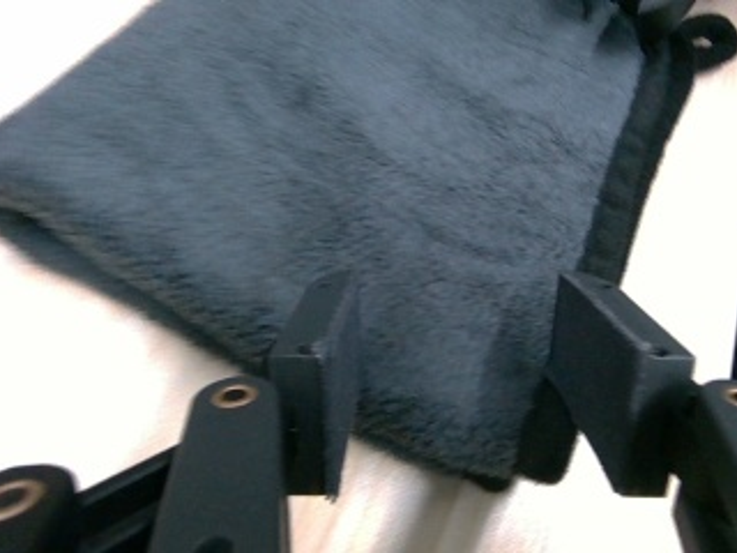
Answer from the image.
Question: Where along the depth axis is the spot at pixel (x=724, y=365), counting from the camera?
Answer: 132 millimeters

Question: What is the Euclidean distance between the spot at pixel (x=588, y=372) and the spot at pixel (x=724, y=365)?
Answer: 83 millimeters

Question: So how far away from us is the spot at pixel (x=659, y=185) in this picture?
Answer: 164 millimeters

